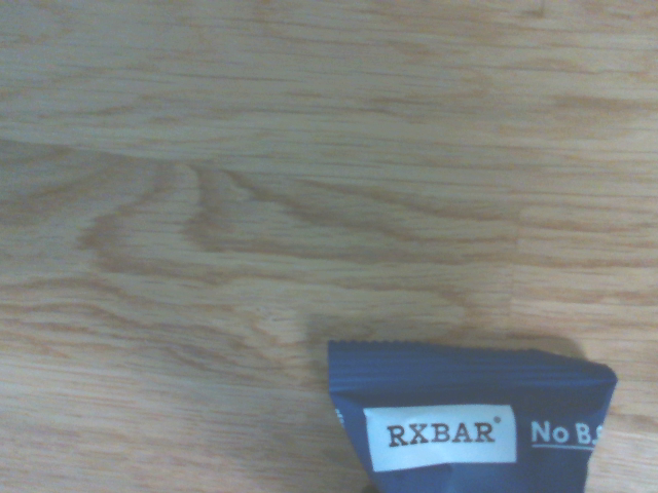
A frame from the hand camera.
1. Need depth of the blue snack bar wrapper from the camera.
13 centimeters
